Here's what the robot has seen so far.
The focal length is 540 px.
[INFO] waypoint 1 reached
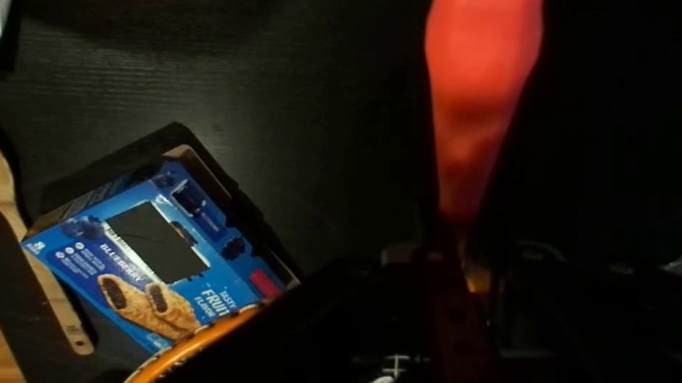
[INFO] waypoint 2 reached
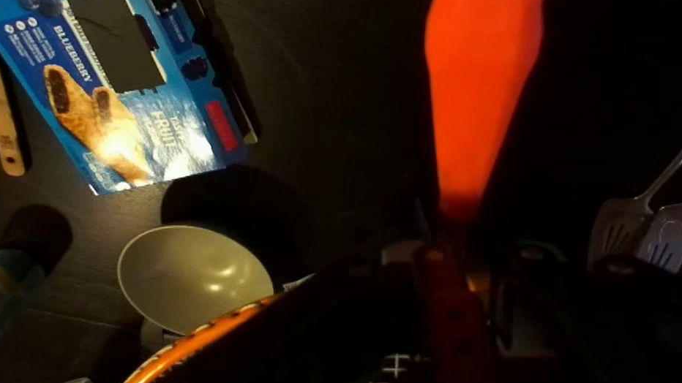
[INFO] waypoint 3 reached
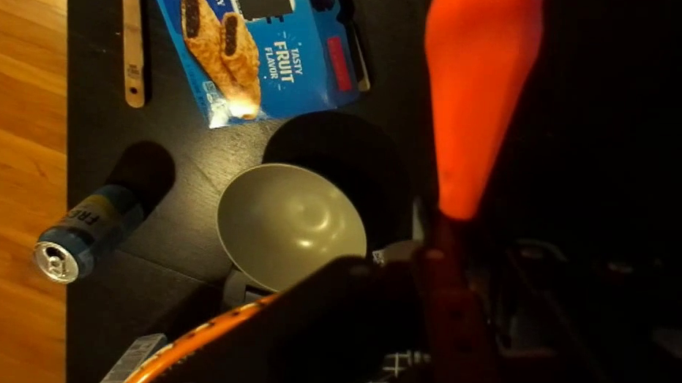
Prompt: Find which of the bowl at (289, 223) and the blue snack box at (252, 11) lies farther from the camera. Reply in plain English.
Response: Looking at the bowl at (289, 223) and the blue snack box at (252, 11), the one further back is the bowl.

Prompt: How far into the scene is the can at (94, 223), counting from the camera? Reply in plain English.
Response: As far as I can tell, the can at (94, 223) is 0.61 m from the camera.

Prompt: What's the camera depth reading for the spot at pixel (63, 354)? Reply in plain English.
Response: From the lens, the spot at pixel (63, 354) is about 2.26 m away.

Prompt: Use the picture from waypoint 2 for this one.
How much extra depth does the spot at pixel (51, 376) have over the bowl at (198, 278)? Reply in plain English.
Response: The spot at pixel (51, 376) is farther from the camera than the bowl at (198, 278) by 0.18 m.

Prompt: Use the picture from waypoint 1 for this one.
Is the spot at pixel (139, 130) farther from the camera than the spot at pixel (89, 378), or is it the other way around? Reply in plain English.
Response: Of the spot at pixel (139, 130) and the spot at pixel (89, 378), the one farther from the camera is the spot at pixel (89, 378).

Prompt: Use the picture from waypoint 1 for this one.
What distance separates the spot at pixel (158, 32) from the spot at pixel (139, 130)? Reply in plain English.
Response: As the crow flies, the spot at pixel (158, 32) to the spot at pixel (139, 130) is 0.09 m.

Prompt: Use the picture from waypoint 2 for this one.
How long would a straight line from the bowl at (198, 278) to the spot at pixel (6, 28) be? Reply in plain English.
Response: The vector from the bowl at (198, 278) to the spot at pixel (6, 28) has a length of 0.32 m.

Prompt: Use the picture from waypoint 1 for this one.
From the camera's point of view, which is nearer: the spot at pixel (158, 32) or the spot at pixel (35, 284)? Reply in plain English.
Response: Between the spot at pixel (158, 32) and the spot at pixel (35, 284), the one closer to the camera is the spot at pixel (158, 32).

